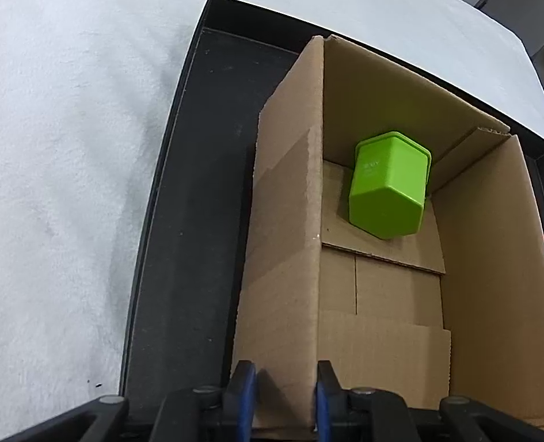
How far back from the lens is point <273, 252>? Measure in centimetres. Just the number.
18.2
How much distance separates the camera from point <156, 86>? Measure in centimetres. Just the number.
28.6
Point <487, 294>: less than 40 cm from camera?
Yes.
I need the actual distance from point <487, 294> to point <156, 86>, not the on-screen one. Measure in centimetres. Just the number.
26.0
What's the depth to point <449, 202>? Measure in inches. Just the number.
11.7
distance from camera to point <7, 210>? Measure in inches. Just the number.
8.2
